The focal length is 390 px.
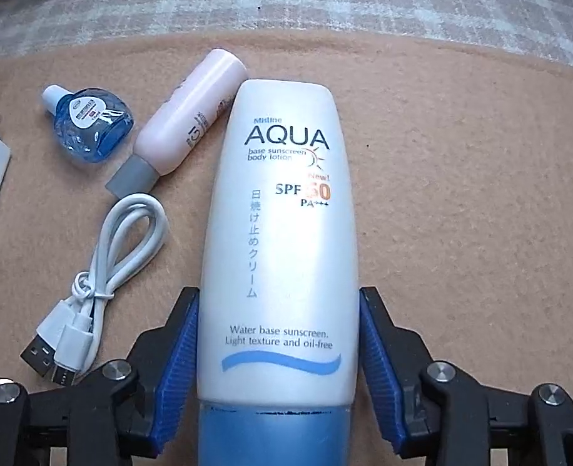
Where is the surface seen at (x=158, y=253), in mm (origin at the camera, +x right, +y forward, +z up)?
(-47, 137, -8)

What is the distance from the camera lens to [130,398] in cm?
7.2

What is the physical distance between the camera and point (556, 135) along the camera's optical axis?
14.8cm

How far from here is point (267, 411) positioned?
0.089m

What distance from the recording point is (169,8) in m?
0.181

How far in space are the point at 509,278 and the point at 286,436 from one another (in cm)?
10.1

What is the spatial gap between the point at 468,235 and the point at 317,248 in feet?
0.222

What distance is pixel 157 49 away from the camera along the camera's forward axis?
16.8 cm

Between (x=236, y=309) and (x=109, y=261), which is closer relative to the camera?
(x=236, y=309)

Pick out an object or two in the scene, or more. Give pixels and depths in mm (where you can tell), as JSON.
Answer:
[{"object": "sunscreen tube", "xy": [280, 238], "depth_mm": 106}, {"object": "white cable", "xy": [106, 275]}]

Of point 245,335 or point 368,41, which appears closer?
point 245,335

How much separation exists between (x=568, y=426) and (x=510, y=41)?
0.638 ft

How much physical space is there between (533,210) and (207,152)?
13.7 centimetres

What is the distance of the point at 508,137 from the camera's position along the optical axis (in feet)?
0.485

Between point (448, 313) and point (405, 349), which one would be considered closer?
point (405, 349)

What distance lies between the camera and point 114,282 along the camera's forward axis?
0.127m

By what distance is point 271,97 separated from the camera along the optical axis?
12.6 centimetres

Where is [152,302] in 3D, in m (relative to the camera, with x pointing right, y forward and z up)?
(-0.048, 0.132, -0.025)
